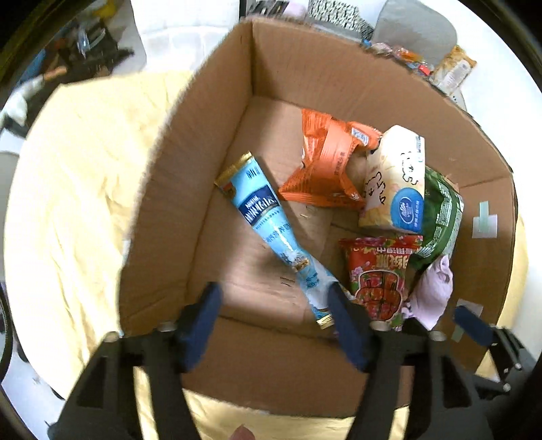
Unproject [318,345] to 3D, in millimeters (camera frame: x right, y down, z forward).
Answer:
(42, 108, 170)

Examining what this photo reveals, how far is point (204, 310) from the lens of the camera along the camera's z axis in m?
0.085

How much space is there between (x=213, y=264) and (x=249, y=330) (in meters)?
0.067

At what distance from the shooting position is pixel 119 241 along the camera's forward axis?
0.172m

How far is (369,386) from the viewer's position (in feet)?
0.136

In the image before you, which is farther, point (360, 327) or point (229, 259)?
point (229, 259)

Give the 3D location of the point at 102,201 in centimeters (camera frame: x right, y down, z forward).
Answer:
(-18.5, -3.0, 17.1)

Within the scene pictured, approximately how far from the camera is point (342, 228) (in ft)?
0.621

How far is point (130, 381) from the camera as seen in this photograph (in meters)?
0.048

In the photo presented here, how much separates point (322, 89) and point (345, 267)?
17.6 cm

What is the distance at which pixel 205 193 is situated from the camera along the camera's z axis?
16.7cm

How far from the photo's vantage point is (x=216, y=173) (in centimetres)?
17.7

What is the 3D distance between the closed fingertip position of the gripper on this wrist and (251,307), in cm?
6.3

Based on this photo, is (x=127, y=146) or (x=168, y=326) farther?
(x=127, y=146)

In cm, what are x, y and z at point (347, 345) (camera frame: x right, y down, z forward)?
(3.1, 4.8, 7.3)

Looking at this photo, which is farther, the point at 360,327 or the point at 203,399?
the point at 203,399

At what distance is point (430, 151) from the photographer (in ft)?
0.621

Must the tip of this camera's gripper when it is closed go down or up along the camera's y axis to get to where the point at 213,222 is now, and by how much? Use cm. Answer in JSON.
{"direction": "up", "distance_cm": 4.1}

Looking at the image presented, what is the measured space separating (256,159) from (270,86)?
0.279 feet

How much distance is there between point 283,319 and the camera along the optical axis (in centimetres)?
18.1

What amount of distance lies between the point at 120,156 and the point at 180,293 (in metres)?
0.162

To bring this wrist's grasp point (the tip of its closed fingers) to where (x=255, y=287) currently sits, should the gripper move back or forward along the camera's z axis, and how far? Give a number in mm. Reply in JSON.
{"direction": "forward", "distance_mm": 49}

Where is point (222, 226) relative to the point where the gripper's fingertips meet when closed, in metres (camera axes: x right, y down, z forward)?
(-0.043, -0.037, 0.049)

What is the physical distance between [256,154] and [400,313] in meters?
0.195

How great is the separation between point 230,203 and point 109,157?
0.524 feet
